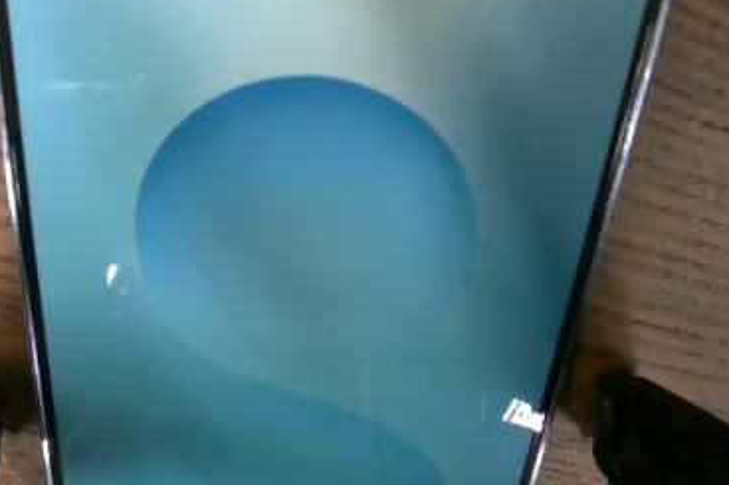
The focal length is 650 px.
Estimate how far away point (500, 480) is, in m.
0.099
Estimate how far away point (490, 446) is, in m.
0.096
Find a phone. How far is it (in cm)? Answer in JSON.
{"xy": [327, 10], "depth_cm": 6.9}
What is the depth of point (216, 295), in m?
0.083
